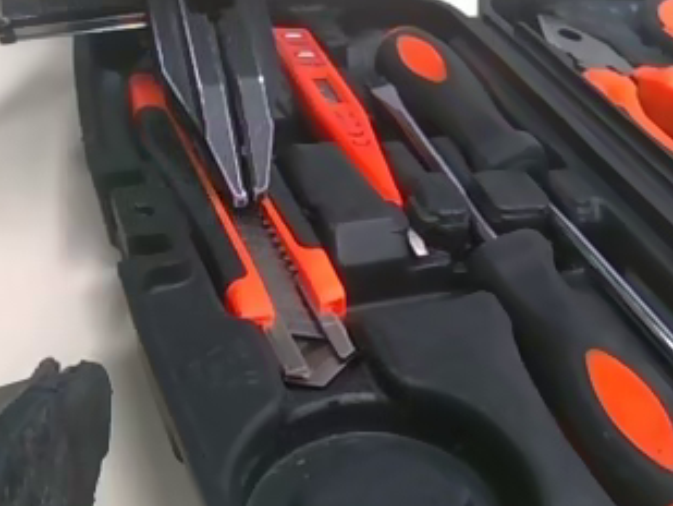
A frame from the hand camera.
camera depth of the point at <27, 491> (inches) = 2.8
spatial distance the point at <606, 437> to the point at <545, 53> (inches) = 6.6
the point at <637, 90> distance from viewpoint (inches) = 12.2
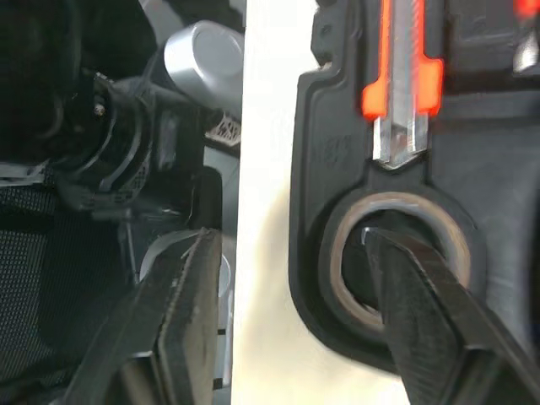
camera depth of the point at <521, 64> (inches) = 4.4
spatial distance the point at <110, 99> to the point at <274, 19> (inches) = 5.0
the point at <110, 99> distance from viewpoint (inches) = 9.1
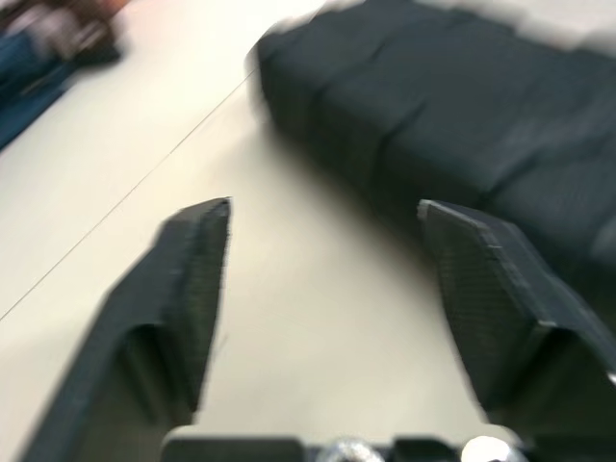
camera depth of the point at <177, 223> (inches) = 2.9
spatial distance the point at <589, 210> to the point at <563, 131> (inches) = 1.4
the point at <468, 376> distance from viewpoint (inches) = 3.0
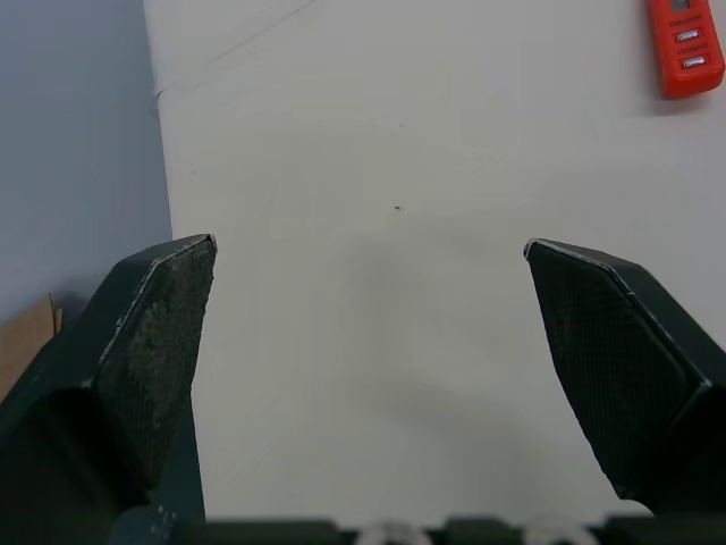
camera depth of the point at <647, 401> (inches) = 2.5
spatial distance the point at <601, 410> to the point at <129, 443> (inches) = 2.9
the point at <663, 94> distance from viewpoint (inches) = 6.6
